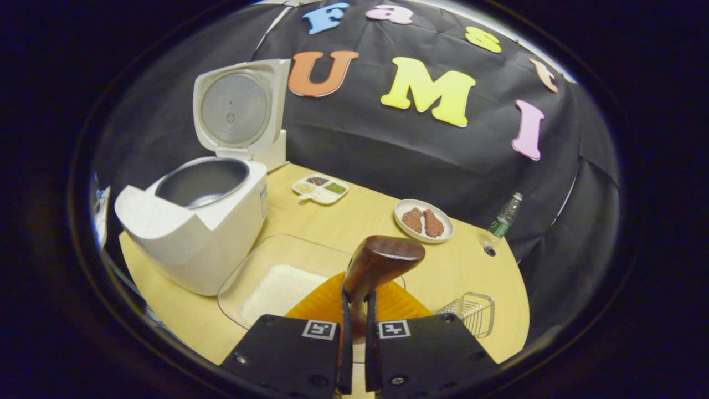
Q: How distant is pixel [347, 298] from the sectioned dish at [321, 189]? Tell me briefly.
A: Around 50 centimeters, point to point.
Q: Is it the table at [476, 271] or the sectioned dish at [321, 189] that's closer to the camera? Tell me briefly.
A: The table is closer to the camera.
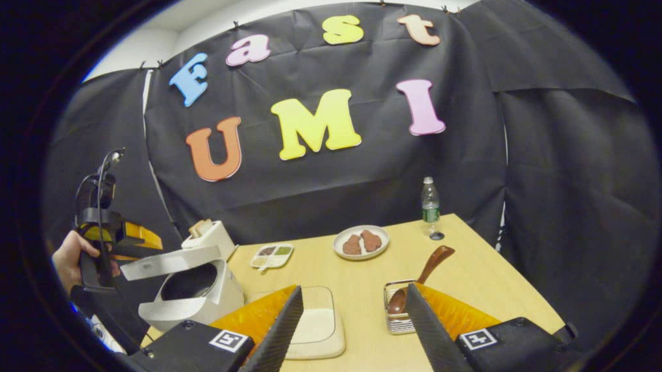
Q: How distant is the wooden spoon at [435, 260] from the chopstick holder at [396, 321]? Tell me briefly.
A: Around 17 centimeters, point to point.
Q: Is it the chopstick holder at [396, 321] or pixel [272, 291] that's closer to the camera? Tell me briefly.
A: The chopstick holder at [396, 321] is closer to the camera.
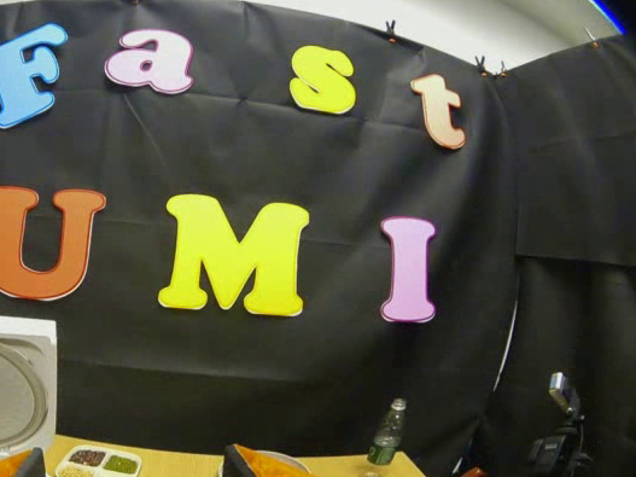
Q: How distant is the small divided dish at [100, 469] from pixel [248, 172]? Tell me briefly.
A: Around 81 centimeters, point to point.
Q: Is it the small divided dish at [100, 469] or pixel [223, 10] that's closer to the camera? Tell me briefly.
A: The small divided dish at [100, 469] is closer to the camera.
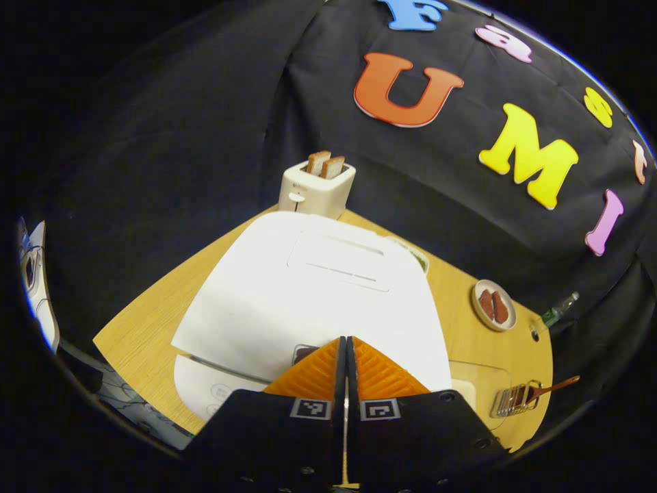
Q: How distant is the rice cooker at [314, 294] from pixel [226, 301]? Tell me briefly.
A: Around 8 centimeters, point to point.
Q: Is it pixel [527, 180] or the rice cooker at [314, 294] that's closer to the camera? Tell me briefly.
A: The rice cooker at [314, 294] is closer to the camera.
